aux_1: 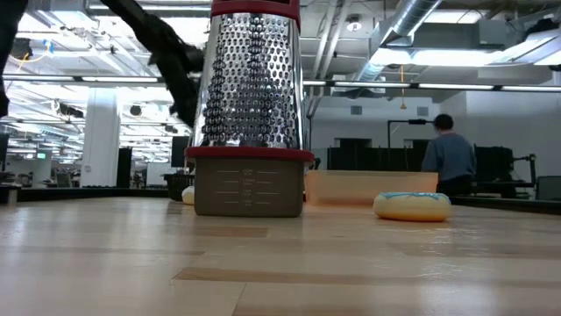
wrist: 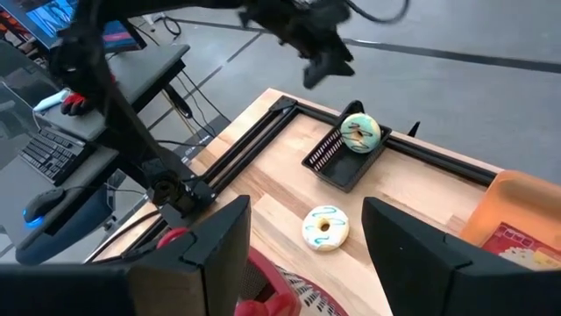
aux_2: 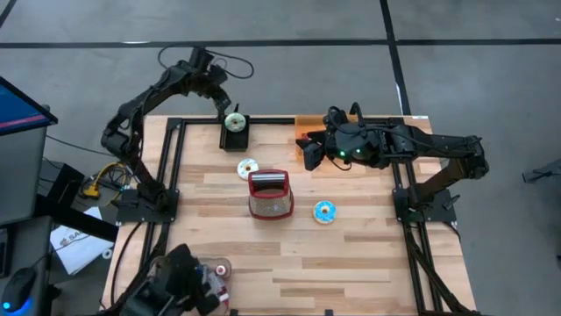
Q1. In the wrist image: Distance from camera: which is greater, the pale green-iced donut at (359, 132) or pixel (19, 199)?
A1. pixel (19, 199)

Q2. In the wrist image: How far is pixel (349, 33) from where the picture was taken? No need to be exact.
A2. 252 cm

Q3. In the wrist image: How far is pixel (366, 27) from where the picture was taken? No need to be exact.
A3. 248 cm

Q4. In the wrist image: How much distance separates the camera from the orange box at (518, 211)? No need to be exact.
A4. 41 cm

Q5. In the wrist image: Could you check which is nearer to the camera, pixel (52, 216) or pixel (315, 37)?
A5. pixel (315, 37)

